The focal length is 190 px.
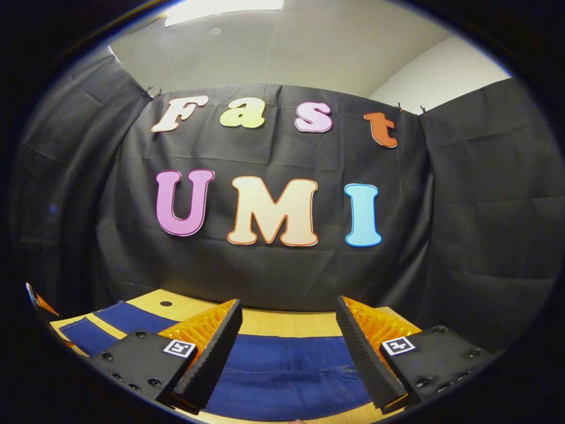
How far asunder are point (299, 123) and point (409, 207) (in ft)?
2.261

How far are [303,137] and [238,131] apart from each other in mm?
300

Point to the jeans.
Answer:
[290,377]

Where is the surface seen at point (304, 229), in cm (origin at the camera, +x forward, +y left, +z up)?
(72.2, -8.5, -7.9)

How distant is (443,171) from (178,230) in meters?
1.323

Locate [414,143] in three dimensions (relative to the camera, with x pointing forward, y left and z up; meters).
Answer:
(0.803, -0.730, 0.442)

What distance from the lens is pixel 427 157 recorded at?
78.9 centimetres

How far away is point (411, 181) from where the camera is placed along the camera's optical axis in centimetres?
76.7

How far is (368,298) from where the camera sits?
2.320ft

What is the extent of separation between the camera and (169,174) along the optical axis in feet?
2.352

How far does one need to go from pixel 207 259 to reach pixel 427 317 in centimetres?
115.8

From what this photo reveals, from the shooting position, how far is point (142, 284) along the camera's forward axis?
68.4cm

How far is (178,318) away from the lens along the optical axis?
0.490 meters

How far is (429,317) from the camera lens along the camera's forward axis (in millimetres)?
609

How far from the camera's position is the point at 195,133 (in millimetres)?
759
